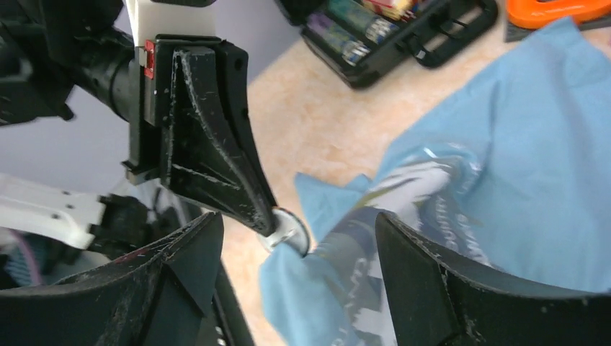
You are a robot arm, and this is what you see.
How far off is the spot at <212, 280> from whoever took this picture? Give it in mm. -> The camera is 130 millimeters from the spot at <212, 280>.
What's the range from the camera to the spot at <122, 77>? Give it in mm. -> 204 millimeters from the camera.
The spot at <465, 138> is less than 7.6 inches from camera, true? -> No
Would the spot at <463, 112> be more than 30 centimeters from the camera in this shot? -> Yes
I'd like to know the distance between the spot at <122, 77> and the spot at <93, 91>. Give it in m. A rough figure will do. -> That's roughly 0.04 meters.
